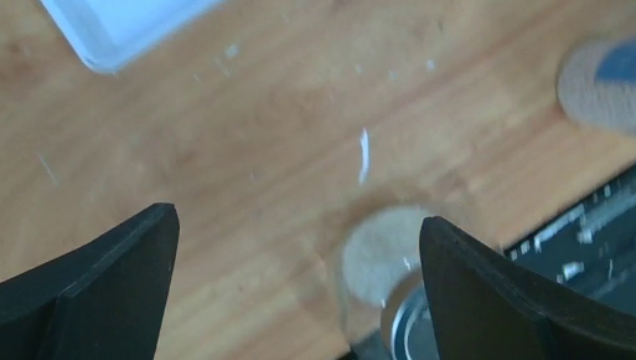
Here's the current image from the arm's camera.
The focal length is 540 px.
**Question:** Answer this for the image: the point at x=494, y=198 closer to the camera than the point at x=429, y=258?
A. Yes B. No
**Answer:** B. No

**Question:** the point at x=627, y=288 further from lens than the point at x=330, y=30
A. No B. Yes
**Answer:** B. Yes

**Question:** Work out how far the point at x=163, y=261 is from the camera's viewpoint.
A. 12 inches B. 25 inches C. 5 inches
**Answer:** C. 5 inches

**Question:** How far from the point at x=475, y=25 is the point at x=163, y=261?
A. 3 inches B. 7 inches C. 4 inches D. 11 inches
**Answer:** D. 11 inches

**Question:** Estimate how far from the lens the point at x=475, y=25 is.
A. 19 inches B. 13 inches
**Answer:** B. 13 inches

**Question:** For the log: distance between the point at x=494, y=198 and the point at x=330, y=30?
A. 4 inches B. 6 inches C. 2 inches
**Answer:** B. 6 inches

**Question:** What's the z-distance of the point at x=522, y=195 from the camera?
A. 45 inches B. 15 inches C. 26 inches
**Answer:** B. 15 inches

